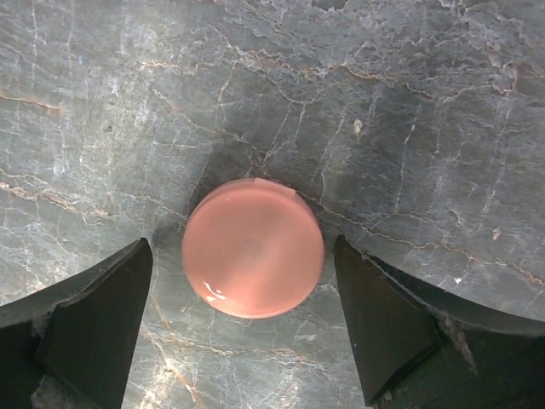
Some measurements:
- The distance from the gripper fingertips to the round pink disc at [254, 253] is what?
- The straight-line distance between the gripper tips and the round pink disc at [254, 253] is 2cm.
